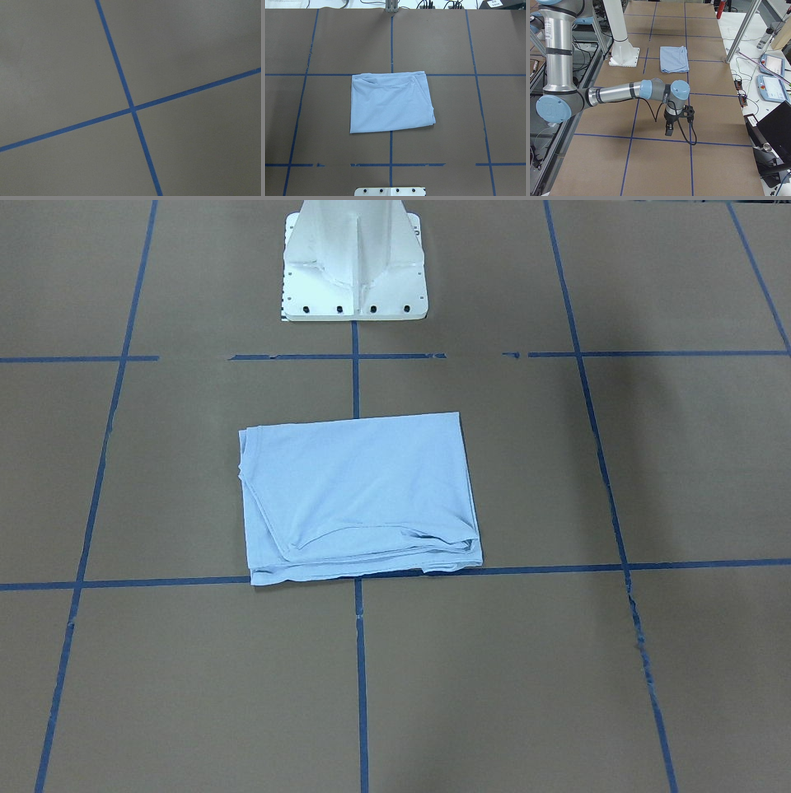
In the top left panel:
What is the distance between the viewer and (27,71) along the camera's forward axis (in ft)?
1.377

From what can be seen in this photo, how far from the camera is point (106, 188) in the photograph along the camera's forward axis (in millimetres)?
372

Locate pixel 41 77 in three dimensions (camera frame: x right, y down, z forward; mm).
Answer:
(-196, -49, 416)

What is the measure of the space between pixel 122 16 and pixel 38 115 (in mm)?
285

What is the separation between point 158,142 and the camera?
1.246ft

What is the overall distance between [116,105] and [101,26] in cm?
18.2

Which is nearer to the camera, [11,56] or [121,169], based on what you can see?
[121,169]

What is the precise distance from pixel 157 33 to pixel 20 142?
372 mm

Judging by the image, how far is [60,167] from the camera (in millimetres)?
384

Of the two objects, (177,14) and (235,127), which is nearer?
(235,127)

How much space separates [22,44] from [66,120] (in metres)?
0.204

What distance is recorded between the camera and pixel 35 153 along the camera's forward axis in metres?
0.390

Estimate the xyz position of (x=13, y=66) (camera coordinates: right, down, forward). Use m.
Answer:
(-0.261, -0.073, 0.424)

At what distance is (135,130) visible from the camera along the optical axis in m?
0.386

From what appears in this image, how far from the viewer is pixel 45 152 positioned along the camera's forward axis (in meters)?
0.390

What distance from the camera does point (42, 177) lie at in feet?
1.254

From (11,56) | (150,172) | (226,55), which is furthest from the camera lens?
(11,56)

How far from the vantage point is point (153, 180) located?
369mm

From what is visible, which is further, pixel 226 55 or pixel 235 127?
pixel 226 55

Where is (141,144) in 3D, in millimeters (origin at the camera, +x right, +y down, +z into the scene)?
(20, 92, 381)

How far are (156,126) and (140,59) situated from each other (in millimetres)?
147

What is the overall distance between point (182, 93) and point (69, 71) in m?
0.246

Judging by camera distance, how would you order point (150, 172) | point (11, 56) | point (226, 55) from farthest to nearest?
point (11, 56), point (226, 55), point (150, 172)
